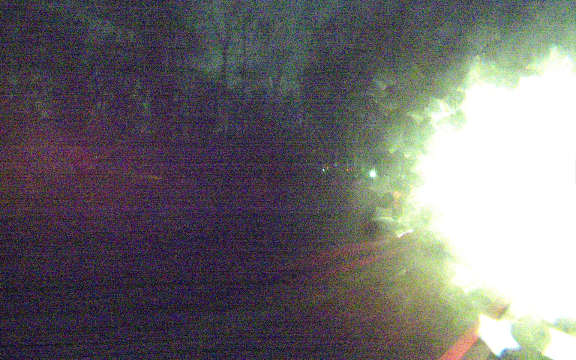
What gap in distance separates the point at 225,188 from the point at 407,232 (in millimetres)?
8626

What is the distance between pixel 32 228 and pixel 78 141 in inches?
44.7

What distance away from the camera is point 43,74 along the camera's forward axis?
417 cm

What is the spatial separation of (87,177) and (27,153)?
679 mm

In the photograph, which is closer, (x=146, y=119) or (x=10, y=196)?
(x=10, y=196)

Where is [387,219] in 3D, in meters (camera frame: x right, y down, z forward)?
(3.99, 1.60, 11.54)

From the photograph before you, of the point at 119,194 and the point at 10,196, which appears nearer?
the point at 10,196

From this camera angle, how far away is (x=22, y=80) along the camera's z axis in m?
4.48

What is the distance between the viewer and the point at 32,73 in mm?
4395

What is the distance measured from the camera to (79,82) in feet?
13.7

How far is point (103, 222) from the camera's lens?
4.05 metres

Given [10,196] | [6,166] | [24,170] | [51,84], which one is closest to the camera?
[10,196]

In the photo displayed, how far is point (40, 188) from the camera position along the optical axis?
3.28m

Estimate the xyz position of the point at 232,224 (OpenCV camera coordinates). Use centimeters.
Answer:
(-150, 135, 863)

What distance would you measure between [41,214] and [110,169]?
3.40ft

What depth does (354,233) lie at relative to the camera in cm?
1800

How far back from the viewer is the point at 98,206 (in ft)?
12.9

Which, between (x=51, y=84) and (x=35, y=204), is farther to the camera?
(x=51, y=84)

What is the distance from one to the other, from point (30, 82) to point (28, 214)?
2301mm

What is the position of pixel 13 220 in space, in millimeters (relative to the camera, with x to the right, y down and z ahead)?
(-2834, 438, 3121)

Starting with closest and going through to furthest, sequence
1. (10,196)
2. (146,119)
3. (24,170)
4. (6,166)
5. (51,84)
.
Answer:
1. (10,196)
2. (6,166)
3. (24,170)
4. (51,84)
5. (146,119)

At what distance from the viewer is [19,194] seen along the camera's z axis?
10.4ft

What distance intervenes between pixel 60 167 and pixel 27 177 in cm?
36
